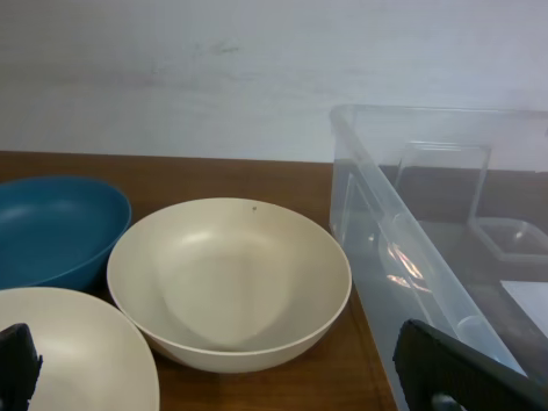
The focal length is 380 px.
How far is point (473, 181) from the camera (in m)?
0.395
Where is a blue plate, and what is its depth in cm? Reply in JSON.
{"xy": [27, 233], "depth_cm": 42.6}
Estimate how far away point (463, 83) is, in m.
0.542
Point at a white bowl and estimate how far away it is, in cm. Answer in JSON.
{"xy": [231, 272], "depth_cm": 37.3}
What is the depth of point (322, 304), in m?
0.298
